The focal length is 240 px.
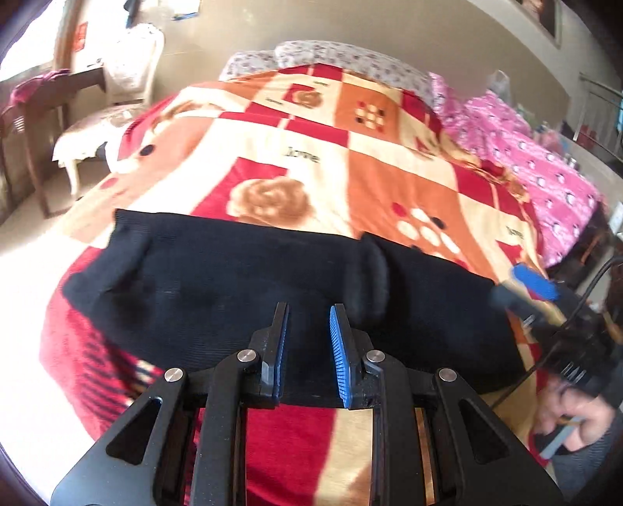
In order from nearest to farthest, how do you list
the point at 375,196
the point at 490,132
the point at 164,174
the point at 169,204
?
the point at 169,204 → the point at 164,174 → the point at 375,196 → the point at 490,132

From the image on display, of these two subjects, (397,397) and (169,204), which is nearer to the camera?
(397,397)

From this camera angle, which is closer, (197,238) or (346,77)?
(197,238)

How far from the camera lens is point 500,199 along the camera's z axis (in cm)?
43.9

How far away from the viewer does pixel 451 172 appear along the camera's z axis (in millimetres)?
438

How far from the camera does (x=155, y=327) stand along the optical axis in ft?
0.406

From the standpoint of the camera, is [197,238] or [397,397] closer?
[397,397]

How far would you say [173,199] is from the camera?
0.827 ft

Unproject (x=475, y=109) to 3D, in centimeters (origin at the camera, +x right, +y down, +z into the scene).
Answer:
(102.7, -89.1, 100.5)

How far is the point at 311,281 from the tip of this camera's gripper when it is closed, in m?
0.046

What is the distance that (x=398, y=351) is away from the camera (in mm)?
142

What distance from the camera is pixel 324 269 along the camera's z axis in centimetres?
18.5

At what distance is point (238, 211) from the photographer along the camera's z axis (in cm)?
25.9

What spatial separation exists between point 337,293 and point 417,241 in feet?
0.598

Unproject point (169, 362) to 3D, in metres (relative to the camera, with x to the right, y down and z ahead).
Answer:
(-0.083, 0.065, 0.115)

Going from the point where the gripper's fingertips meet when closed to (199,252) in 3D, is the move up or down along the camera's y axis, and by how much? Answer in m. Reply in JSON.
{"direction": "up", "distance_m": 0.036}

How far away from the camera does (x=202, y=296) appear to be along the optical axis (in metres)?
0.151

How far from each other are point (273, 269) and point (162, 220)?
11.4 centimetres

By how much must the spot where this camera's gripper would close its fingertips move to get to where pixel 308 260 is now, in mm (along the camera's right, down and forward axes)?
(0, -30, 59)

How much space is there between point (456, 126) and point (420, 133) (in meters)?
0.318

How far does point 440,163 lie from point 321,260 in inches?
16.86

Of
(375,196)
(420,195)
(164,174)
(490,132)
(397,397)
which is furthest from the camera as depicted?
(490,132)

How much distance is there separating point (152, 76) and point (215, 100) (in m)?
0.940

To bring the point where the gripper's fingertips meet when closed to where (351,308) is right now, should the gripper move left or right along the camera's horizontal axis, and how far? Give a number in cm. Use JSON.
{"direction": "right", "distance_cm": 2.9}

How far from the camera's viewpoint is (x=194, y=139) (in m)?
0.354

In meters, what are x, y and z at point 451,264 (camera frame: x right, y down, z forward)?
(0.136, 0.010, 0.200)

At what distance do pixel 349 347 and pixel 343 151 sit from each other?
0.383 meters
